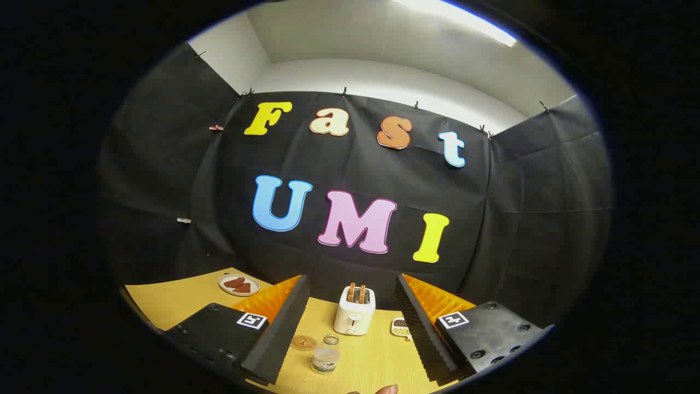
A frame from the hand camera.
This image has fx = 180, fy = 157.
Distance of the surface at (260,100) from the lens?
1.014 m
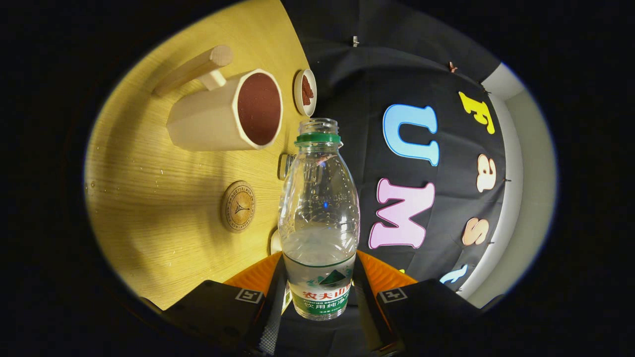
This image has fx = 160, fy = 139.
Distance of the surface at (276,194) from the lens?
0.376 m
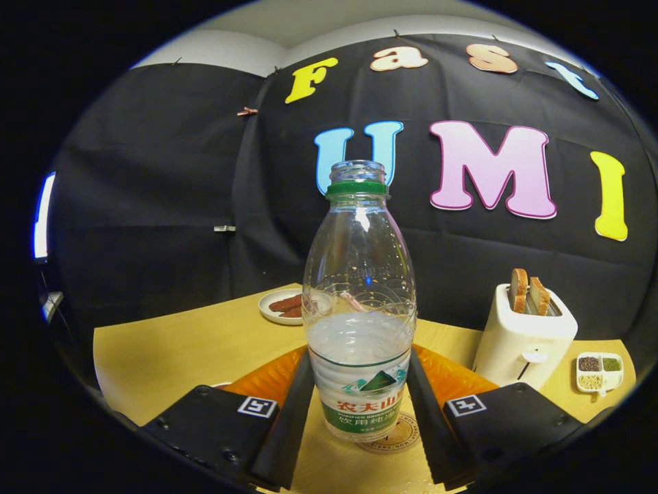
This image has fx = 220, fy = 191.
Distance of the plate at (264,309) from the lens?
0.573 m
